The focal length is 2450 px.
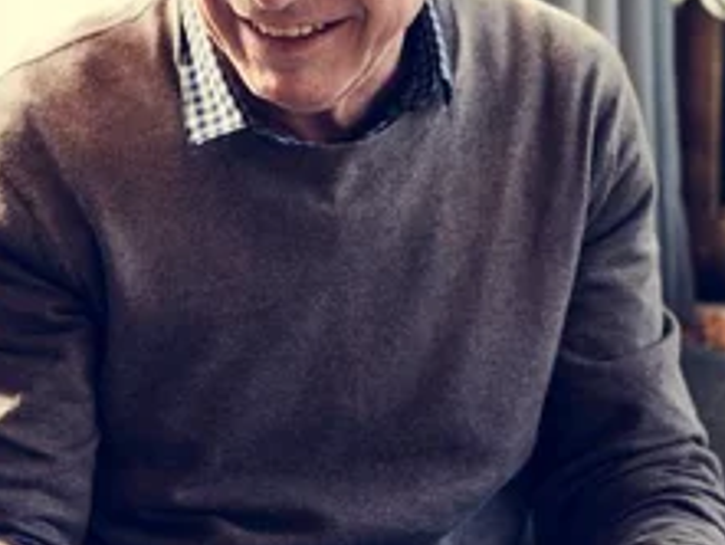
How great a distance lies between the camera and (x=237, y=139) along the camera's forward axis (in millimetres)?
1874

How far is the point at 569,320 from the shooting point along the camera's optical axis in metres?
1.98

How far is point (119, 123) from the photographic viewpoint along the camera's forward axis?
1.86 m

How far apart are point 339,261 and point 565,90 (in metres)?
0.26

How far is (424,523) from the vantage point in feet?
6.20

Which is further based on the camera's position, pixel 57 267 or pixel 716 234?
pixel 716 234

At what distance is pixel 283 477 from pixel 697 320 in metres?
1.07

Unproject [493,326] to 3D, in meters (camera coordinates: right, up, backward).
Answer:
(0.10, -0.04, -1.92)

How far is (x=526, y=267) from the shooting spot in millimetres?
1942

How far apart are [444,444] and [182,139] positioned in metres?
0.31

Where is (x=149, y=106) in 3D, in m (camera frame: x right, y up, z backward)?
(-0.16, 0.13, -1.87)

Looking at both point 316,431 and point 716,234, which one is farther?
point 716,234

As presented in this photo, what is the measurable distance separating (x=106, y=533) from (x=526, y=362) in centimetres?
35

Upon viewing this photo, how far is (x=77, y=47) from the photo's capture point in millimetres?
1912

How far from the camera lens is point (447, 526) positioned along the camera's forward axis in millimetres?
1911

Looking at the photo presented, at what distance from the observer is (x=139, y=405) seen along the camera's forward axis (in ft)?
6.11

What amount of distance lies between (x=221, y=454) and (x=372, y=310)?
0.53 feet

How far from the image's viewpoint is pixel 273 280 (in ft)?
6.13

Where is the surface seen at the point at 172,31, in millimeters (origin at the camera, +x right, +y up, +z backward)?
(-149, 189, -1912)

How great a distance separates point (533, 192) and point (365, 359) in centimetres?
20
